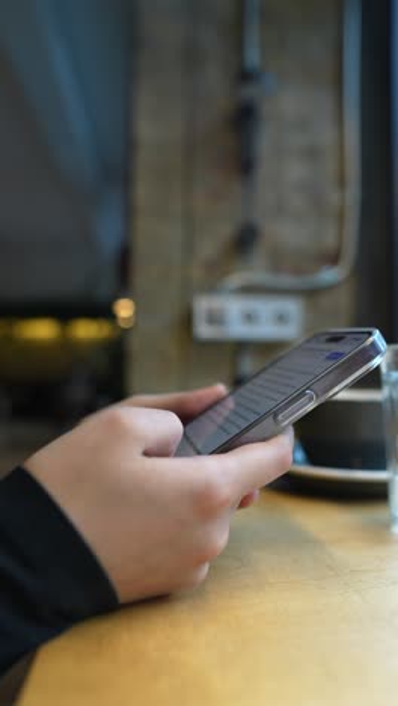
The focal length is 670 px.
[request] What's the distance to the smartphone located at <284, 391> from the camera position (centimeters)? Roughly is fine. Leave out the unit.
[reply] 32
